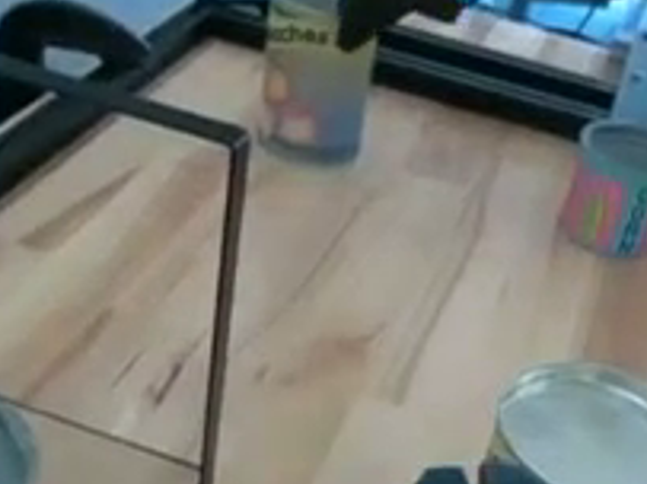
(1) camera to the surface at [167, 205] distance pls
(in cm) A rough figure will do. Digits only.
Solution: 59
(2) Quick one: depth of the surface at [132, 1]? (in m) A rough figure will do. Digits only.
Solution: 3.04
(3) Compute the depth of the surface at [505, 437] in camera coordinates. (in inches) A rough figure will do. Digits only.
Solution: 13
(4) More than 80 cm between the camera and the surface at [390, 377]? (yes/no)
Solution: No
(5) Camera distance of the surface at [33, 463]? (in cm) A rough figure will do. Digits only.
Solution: 28
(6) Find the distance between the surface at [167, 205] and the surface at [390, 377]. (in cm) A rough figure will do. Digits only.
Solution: 18
